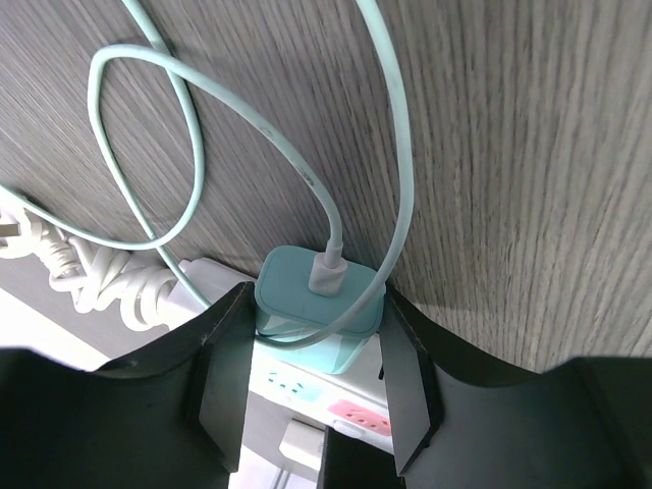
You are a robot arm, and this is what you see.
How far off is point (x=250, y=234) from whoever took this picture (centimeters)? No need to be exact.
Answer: That's 15 cm.
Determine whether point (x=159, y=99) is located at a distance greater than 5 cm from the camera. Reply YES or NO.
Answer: YES.
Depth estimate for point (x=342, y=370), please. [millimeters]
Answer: 148 mm, roughly.
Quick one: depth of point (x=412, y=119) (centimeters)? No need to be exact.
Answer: Roughly 9 cm.
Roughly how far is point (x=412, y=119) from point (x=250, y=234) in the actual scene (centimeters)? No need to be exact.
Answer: roughly 8 cm
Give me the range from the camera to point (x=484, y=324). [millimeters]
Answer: Estimated at 144 mm.
